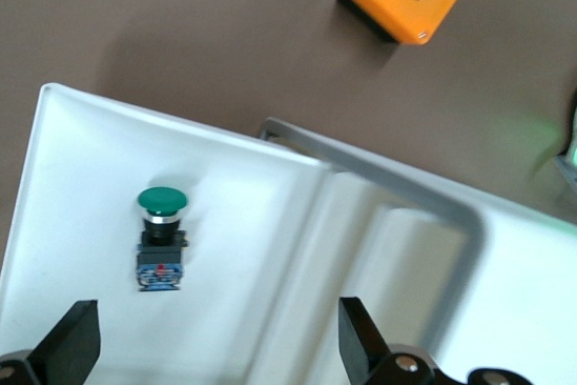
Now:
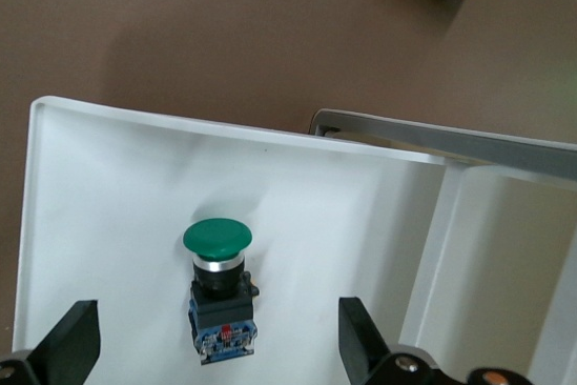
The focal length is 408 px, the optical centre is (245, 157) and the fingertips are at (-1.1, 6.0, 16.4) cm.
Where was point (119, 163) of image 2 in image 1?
[101, 138]
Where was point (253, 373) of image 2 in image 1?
[178, 305]
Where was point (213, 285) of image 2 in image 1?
[154, 234]
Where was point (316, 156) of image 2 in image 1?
[248, 153]
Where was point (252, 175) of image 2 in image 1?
[198, 159]
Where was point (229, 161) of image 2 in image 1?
[183, 147]
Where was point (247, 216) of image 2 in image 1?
[189, 189]
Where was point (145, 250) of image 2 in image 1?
[111, 203]
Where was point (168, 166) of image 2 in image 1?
[138, 145]
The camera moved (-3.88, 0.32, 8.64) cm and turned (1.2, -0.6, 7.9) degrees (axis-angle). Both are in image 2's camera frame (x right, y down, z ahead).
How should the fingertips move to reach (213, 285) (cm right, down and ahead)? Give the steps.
In image 1: (154, 234)
Lens distortion: small
With the camera's turn undone = (154, 234) rotated by (-1.2, 0.6, -7.9) degrees = (170, 254)
Shift in x = 170 - 213 = -43 px
Pixels from centre = 170 - 245 = -75 px
Depth = (focal length * move right - pixels from centre * move ahead) / shift = (408 * (-3.88) - (-75) * 8.64) / (-43) = (-1583.04 - (-648)) / (-43) = -935.04 / (-43) = 21.7 cm
Right of the camera = (x - centre x) * depth / focal length = (213 - 245) * 21.7 / 408 = -1.7 cm
Down from the camera = (y - centre y) * depth / focal length = (285 - 157) * 21.7 / 408 = 6.8 cm
Offset = (right, down, depth) - fingertips = (-1.7, 6.8, 21.7) - (-1.1, 6.0, 16.4) = (-0.6, 0.8, 5.3) cm
Would closing now pinch that exact spot? no
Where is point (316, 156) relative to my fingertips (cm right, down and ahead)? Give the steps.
In image 1: (248, 153)
Lens distortion: small
With the camera's turn undone = (248, 153) rotated by (-1.2, 0.6, -7.9) degrees = (252, 161)
Shift in x = 252 - 316 = -64 px
Pixels from centre = 252 - 245 = 7 px
Depth = (focal length * move right - pixels from centre * move ahead) / shift = (408 * (-3.88) - 7 * 8.64) / (-64) = (-1583.04 - 60.48) / (-64) = -1643.52 / (-64) = 25.7 cm
Right of the camera = (x - centre x) * depth / focal length = (316 - 245) * 25.7 / 408 = 4.5 cm
Down from the camera = (y - centre y) * depth / focal length = (156 - 157) * 25.7 / 408 = -0.1 cm
Offset = (right, down, depth) - fingertips = (4.5, -0.1, 25.7) - (-1.1, 6.0, 16.4) = (5.6, -6.1, 9.3) cm
Would closing now pinch that exact spot? no
